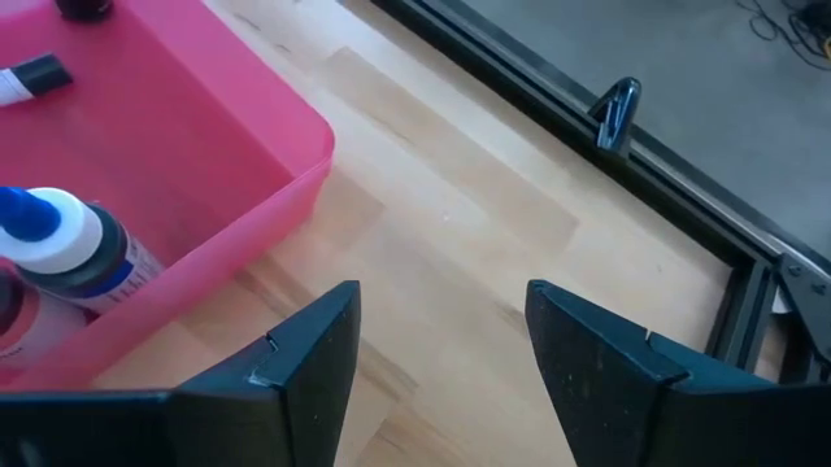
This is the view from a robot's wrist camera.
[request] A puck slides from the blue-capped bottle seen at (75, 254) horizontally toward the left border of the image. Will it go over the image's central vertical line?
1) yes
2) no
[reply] 2
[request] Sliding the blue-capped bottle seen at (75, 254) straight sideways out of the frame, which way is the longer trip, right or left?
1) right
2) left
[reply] 1
